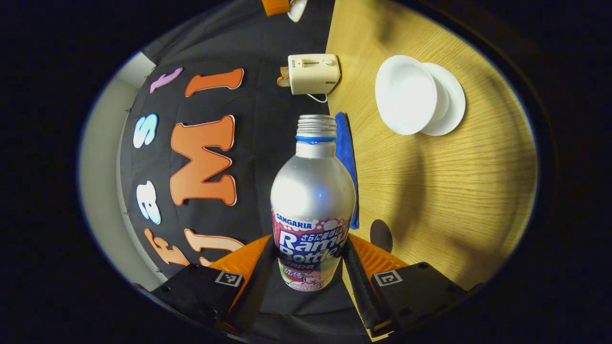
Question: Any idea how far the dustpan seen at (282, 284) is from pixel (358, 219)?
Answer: not in view

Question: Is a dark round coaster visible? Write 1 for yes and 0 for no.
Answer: 1

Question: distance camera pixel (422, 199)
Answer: 15 centimeters

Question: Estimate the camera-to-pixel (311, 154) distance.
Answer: 9 centimeters

